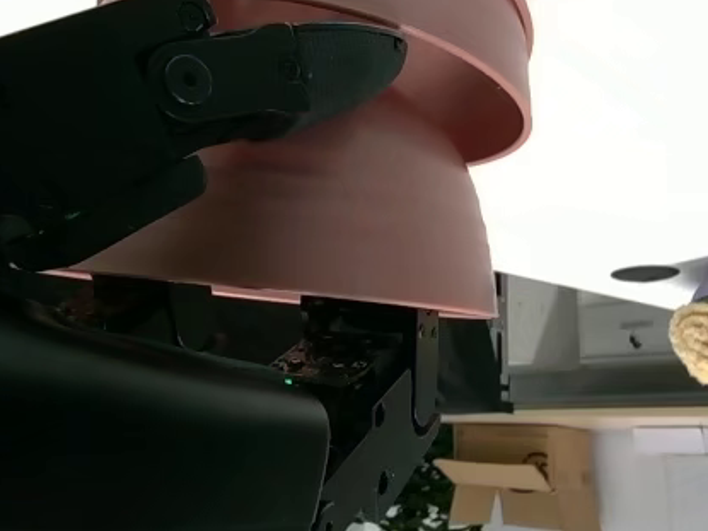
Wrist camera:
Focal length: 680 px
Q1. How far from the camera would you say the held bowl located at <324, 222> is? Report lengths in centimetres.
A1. Around 12.6 centimetres

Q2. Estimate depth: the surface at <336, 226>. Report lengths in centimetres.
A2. Around 12.7 centimetres

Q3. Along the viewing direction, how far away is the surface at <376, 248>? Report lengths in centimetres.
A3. Around 12.9 centimetres

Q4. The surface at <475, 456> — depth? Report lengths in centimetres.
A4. Around 204.2 centimetres

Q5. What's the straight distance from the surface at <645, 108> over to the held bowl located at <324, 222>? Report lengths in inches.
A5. Around 10.4 inches

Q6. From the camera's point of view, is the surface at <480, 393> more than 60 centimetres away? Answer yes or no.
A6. Yes

